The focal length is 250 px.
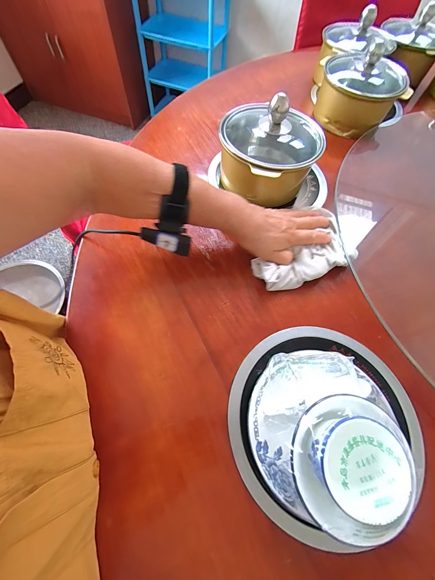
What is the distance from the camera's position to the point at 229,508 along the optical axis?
0.247m

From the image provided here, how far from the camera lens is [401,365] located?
32.5 cm

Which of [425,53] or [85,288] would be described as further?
[425,53]

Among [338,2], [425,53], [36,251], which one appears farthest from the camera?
[36,251]

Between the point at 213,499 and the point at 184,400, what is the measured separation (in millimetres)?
96

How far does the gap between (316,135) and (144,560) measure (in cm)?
55.6

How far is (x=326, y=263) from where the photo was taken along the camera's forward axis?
0.366 meters

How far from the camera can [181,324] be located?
336 millimetres

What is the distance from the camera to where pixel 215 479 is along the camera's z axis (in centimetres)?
25.8

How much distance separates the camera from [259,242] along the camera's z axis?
1.131ft

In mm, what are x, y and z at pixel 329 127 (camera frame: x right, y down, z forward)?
(244, -355, 553)

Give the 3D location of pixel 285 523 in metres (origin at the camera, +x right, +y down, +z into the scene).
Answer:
(0.065, 0.225, 0.245)

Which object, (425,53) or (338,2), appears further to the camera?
(338,2)

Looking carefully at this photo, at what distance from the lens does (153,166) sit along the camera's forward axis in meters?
0.292

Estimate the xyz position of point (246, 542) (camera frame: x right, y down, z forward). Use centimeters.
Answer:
(2.7, 23.6, 23.7)

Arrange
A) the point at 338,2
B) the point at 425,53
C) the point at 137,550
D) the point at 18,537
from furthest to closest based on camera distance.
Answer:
1. the point at 338,2
2. the point at 425,53
3. the point at 137,550
4. the point at 18,537

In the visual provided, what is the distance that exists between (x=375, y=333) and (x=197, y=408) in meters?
0.254

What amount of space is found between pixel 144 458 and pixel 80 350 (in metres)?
0.145

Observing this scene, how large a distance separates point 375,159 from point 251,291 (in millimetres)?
773

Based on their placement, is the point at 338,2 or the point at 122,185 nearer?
the point at 122,185

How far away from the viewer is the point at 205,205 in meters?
0.311

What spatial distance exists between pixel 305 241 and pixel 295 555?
348 millimetres

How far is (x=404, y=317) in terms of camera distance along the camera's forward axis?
625 mm
